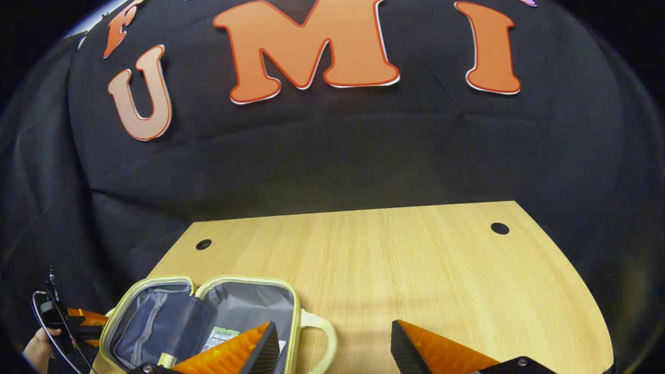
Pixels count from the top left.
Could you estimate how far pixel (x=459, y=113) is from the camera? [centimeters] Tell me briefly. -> Estimated at 46.6 cm.
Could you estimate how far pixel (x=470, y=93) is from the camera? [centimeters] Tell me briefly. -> Estimated at 43.3 cm.
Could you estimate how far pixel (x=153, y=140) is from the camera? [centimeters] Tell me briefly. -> Estimated at 51.9 cm.
